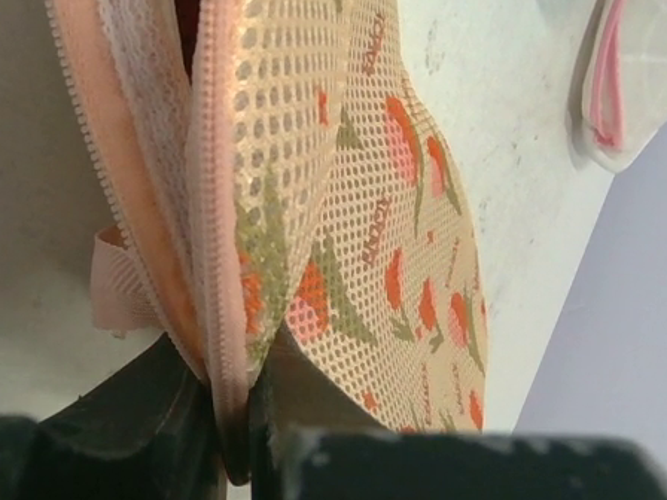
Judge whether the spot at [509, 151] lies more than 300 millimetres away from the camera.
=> Yes.
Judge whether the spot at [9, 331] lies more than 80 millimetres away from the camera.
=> Yes.
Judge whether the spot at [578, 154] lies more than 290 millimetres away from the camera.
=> Yes.
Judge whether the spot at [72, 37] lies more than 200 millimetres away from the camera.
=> No.
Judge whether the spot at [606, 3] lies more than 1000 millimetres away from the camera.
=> No.
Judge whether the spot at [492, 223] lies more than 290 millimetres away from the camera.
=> Yes.
